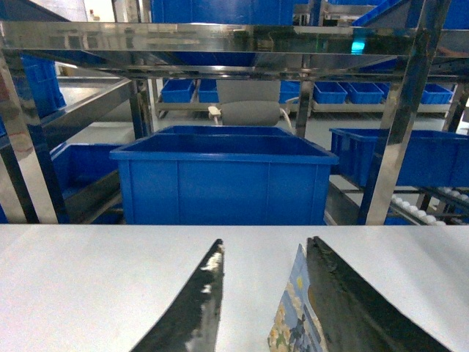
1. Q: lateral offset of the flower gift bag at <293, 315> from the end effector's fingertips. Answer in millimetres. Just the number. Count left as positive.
-46
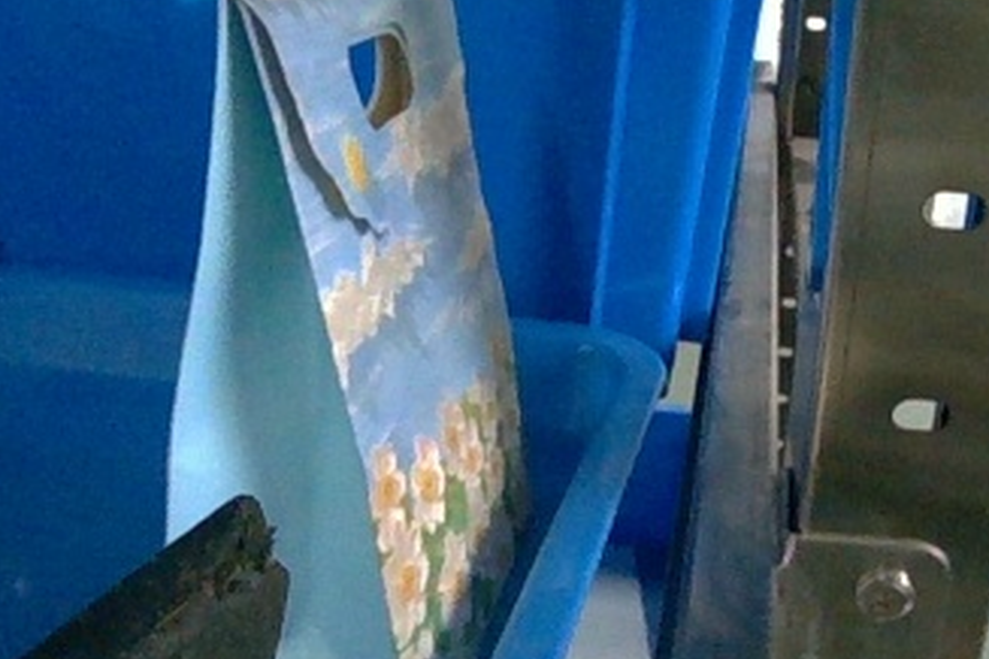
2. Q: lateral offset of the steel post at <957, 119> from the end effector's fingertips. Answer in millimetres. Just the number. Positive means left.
-43
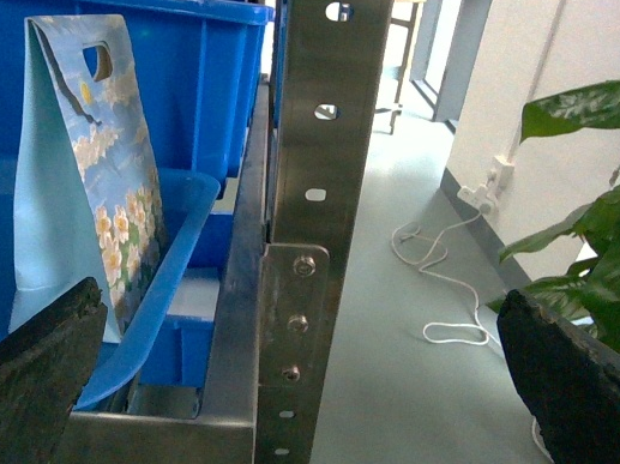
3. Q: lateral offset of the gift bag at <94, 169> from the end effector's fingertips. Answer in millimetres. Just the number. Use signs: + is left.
91
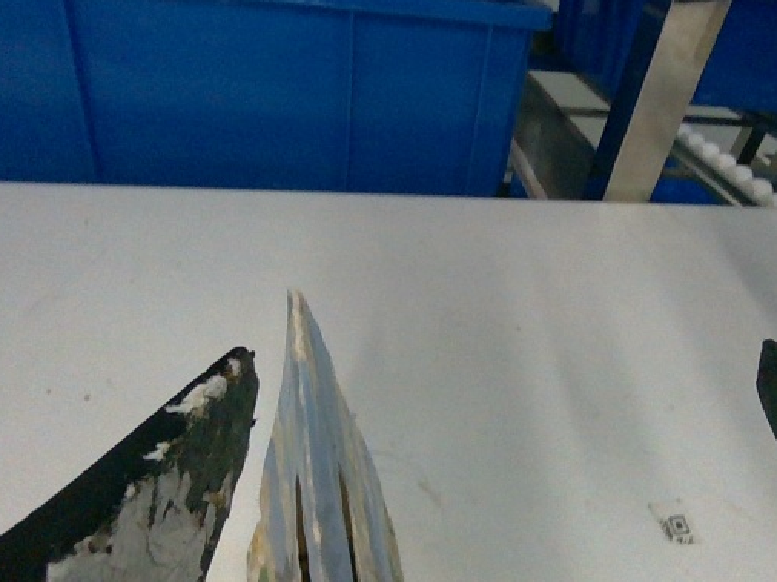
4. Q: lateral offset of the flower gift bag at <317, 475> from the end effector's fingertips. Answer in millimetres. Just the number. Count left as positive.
41
